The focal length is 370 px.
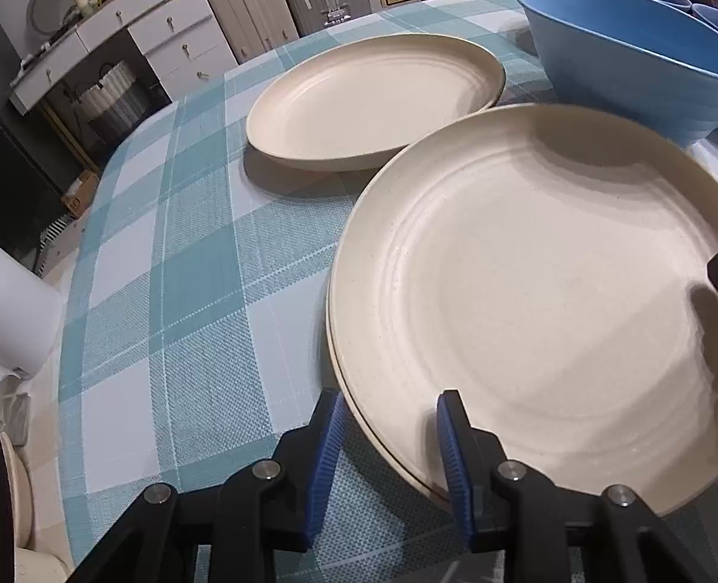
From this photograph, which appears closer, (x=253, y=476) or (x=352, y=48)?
(x=253, y=476)

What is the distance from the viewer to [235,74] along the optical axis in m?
0.475

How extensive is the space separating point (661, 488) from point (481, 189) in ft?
0.572

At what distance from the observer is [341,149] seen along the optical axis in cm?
27.5

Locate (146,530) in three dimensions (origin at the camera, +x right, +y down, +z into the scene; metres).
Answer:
(-0.043, 0.046, 0.052)

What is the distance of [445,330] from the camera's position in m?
0.162

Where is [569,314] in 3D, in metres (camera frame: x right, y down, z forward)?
(0.097, 0.010, 0.150)

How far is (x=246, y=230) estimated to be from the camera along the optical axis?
0.861ft

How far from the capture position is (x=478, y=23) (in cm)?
39.9

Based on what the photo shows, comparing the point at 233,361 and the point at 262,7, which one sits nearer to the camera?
the point at 233,361

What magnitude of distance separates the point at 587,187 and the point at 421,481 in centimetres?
17.8

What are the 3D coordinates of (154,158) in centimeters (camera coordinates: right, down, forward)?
(-26.5, -17.1, 39.6)

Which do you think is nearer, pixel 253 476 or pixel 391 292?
pixel 253 476

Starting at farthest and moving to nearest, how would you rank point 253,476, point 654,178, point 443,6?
1. point 443,6
2. point 654,178
3. point 253,476

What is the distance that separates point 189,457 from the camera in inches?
7.07

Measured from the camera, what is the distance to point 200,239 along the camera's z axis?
0.273 m

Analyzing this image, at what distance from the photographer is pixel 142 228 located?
0.314 meters

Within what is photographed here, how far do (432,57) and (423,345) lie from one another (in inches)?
12.23

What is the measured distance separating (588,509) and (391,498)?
0.105 meters

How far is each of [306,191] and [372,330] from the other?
0.490 feet

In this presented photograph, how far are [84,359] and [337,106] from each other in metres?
0.321

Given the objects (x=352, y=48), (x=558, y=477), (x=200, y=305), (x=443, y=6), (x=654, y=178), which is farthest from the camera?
(x=443, y=6)

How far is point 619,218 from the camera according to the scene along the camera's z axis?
161 mm
